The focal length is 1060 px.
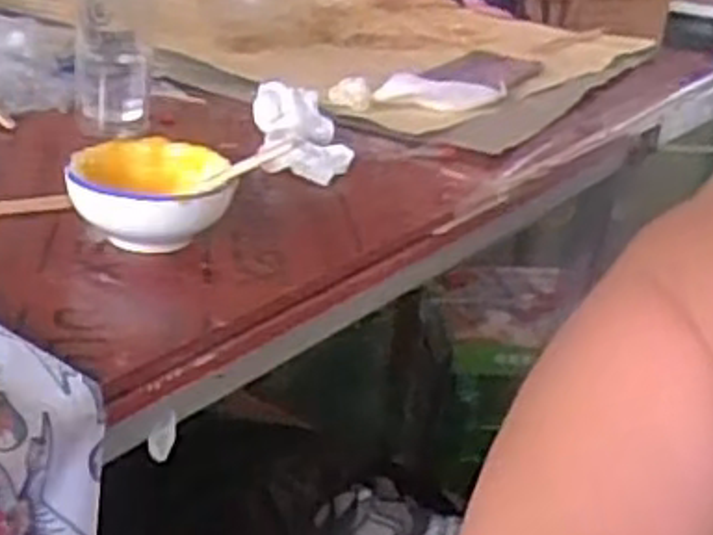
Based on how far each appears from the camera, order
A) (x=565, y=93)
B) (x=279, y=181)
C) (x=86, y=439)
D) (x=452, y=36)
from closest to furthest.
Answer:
(x=86, y=439) → (x=279, y=181) → (x=565, y=93) → (x=452, y=36)

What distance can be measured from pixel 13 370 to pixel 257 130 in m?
0.45

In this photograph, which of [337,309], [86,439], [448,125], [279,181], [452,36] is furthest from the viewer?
[452,36]

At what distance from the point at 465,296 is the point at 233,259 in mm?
783

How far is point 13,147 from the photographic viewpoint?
0.84 meters

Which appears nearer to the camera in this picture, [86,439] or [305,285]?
[86,439]

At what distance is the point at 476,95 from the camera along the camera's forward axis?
3.463 ft

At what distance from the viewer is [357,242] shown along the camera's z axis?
0.74 m

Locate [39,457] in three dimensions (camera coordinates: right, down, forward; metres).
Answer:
(-0.149, 0.090, 0.483)

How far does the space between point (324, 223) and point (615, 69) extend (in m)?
0.57

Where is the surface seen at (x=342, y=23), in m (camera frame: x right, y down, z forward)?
(-0.019, -0.280, 1.251)

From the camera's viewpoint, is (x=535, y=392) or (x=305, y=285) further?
(x=305, y=285)

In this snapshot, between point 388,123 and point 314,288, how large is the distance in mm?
347

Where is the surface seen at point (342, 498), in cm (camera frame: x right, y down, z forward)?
(-1.6, 26.1, 120.0)

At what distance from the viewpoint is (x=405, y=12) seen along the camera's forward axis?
1.31 m

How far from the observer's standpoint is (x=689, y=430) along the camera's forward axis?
0.39 m

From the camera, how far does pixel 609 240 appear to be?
1.48 meters

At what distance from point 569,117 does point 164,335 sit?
0.59m

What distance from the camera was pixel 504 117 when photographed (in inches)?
40.42

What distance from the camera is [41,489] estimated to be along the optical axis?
0.49 meters

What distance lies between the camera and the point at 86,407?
1.669ft

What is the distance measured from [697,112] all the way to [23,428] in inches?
36.94

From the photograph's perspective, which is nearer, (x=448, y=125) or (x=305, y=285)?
(x=305, y=285)
